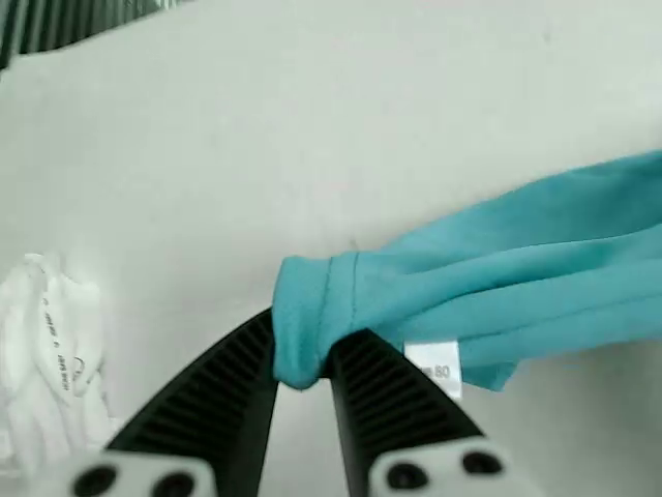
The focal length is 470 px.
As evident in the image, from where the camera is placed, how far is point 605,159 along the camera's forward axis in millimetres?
304

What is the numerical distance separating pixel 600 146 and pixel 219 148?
0.293 meters

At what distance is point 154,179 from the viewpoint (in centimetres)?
42.4

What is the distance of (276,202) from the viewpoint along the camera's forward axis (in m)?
0.375

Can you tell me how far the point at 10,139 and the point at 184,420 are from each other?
551 millimetres

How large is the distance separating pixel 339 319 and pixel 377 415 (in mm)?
37

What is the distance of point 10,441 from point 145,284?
143 millimetres

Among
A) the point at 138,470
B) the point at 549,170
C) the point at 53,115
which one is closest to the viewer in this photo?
the point at 138,470

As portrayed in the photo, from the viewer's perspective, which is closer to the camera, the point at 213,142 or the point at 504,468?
the point at 504,468

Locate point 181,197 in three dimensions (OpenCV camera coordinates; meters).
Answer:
(-0.130, -0.045, 0.408)

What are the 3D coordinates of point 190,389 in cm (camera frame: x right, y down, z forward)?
(-2.8, 2.8, 9.4)

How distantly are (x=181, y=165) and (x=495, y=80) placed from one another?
270 millimetres

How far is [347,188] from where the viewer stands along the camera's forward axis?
358 mm

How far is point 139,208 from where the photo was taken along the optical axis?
0.420 metres

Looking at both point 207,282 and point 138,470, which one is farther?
point 207,282

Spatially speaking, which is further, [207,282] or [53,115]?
[53,115]

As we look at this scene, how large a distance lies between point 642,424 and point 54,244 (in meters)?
0.478

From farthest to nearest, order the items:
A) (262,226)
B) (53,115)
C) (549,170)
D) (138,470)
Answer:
(53,115), (262,226), (549,170), (138,470)

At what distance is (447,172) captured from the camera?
336mm

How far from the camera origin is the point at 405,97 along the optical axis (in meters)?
0.365

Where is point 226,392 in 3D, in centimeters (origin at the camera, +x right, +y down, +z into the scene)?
(-2.2, 3.0, 9.7)

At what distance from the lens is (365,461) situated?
8.1cm

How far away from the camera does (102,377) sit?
0.379 meters
